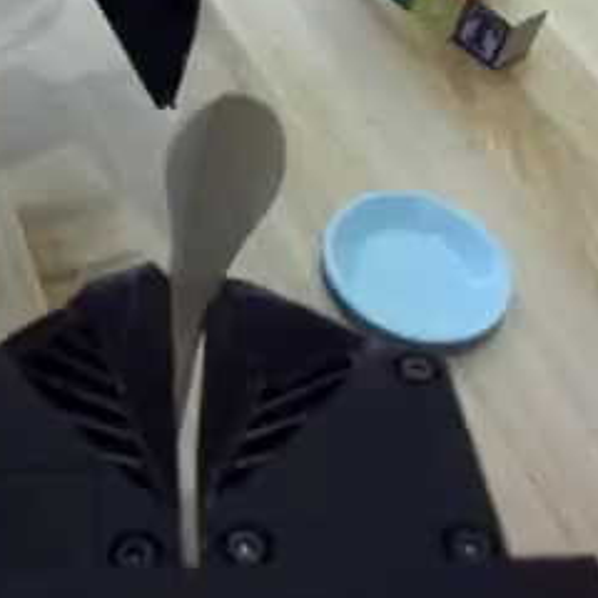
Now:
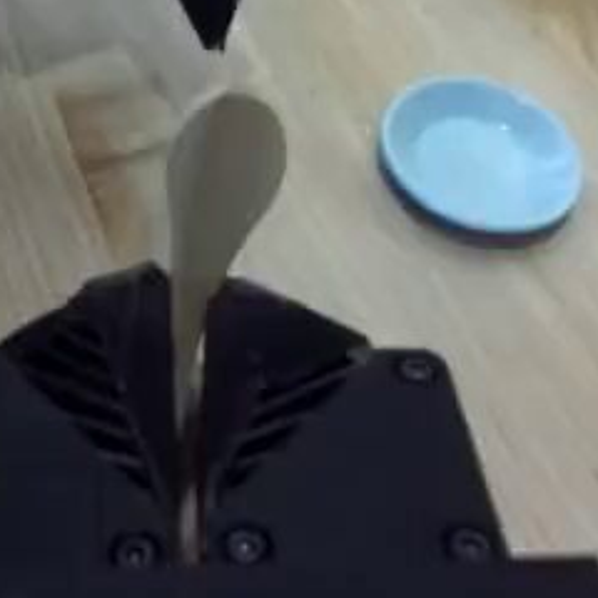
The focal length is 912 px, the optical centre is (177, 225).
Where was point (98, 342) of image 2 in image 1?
on the gripper
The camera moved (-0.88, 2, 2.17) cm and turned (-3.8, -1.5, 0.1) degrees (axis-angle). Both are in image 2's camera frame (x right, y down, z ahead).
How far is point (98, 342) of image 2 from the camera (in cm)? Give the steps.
Match in image 1: it moves with the camera, so can't triangulate
Depth ≈ 15.9 cm
